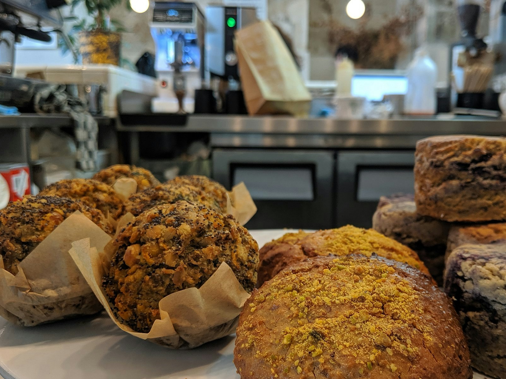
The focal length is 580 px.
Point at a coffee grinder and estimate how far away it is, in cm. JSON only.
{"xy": [464, 45], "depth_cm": 259.1}
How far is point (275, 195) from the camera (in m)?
1.917
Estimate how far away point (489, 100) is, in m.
2.369
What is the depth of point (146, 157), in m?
2.167
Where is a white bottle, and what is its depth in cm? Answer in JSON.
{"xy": [420, 85], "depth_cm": 234.3}
